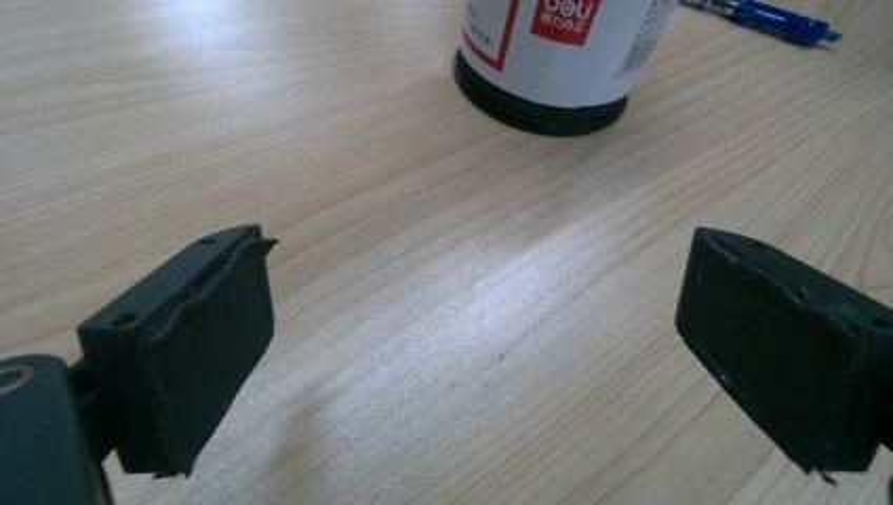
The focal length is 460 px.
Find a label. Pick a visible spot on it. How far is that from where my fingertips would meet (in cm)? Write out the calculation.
Where the fingertips would meet: at (488, 278), depth ≈ 11.2 cm
Label: at (552, 26), depth ≈ 15.8 cm
Forward = object depth - fingertip depth = 15.8 - 11.2 = 4.6 cm
Right of the fingertips ≈ 2.7 cm
Down from the fingertips ≈ -8.5 cm
Straight-line distance = sqrt(forward^2 + right^2 + down^2) = sqrt(4.6^2 + 2.7^2 + (-8.5)^2) = 10.0 cm
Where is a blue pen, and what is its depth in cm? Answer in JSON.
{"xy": [799, 28], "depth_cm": 25.8}
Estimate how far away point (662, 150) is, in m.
0.197
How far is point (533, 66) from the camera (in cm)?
17.1
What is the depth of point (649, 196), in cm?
18.1
